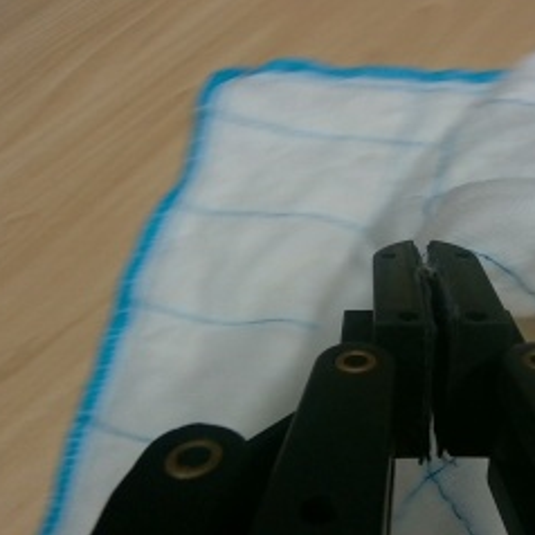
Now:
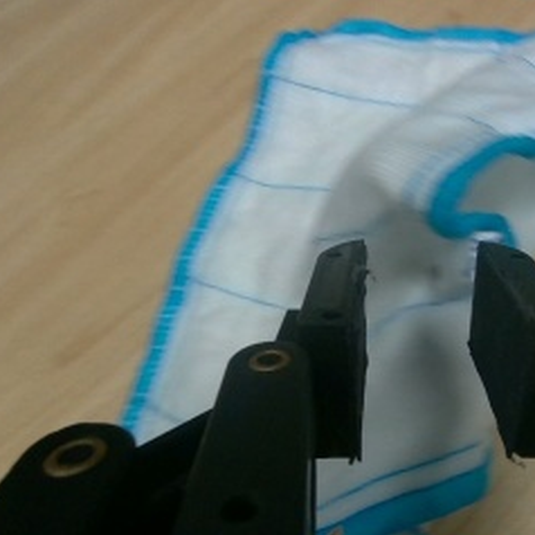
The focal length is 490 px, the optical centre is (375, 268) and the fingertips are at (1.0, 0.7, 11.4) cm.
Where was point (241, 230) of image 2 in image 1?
[182, 254]
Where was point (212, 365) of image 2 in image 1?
[156, 381]
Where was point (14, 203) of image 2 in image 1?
out of view
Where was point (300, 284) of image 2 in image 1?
[239, 302]
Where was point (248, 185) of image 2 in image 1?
[187, 212]
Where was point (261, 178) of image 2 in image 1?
[200, 206]
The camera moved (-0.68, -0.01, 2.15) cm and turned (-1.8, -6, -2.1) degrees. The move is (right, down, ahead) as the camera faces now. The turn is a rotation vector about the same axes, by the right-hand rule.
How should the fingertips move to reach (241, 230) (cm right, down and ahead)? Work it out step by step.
Same point in image 1: (182, 254)
Lens distortion: small
Without the rotation = (182, 254) rotated by (1.8, 6, 2.1) degrees = (240, 233)
Disparity in y = 233 − 230 = 3 px, too small to triangulate
Depth by eye ≈ 18.6 cm
Right of the camera = (x − centre x) × depth / focal length = (241 − 375) × 18.6 / 490 = -5.1 cm
Down from the camera = (y − centre y) × depth / focal length = (230 − 268) × 18.6 / 490 = -1.4 cm
From the fingertips = (right, down, depth) − fingertips = (-5.1, -1.4, 18.6) − (1.0, 0.7, 11.4) = (-6.1, -2.1, 7.2) cm
Between the fingers? no
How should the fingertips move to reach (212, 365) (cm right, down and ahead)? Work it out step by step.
Same point in image 1: (156, 381)
Lens distortion: small
Without the rotation = (156, 381) rotated by (1.8, 6, 2.1) degrees = (213, 354)
Disparity in y = 354 − 365 = -11 px
Pixels from centre = 354 − 268 = 86 px
Depth = (focal length × move down − pixels from centre × move ahead) / disparity = (490 × (-0.01) − 86 × 2.15) / (-11) = (-4.9 − 184.9) / (-11) = -189.8 / (-11) = 17.3 cm
Right of the camera = (x − centre x) × depth / focal length = (212 − 375) × 17.3 / 490 = -5.8 cm
Down from the camera = (y − centre y) × depth / focal length = (365 − 268) × 17.3 / 490 = 3.4 cm
From the fingertips = (right, down, depth) − fingertips = (-5.8, 3.4, 17.3) − (1.0, 0.7, 11.4) = (-6.8, 2.7, 5.9) cm
Between the fingers? no
